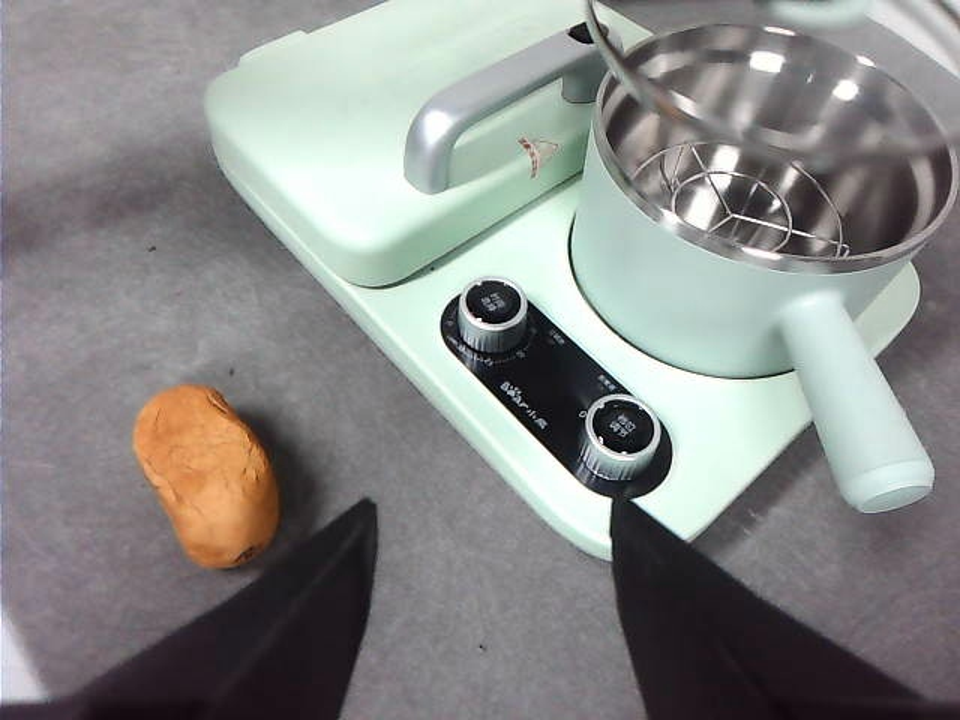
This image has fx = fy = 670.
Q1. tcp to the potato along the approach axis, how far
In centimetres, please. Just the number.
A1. 16.3

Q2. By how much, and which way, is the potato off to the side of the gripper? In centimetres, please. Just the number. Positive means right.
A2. -13.0

